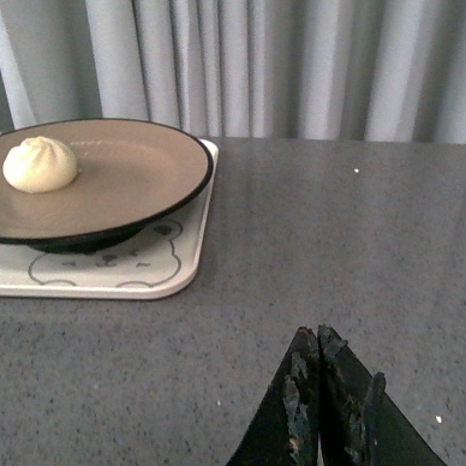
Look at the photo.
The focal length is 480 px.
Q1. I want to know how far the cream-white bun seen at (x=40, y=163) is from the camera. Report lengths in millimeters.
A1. About 400 millimeters from the camera.

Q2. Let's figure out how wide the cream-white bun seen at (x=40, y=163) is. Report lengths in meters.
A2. Around 0.060 meters across.

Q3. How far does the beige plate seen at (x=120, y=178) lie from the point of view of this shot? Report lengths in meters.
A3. I'd say 0.446 meters.

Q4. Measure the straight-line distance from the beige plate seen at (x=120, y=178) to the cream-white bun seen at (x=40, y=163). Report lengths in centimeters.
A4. ~7.2 centimeters

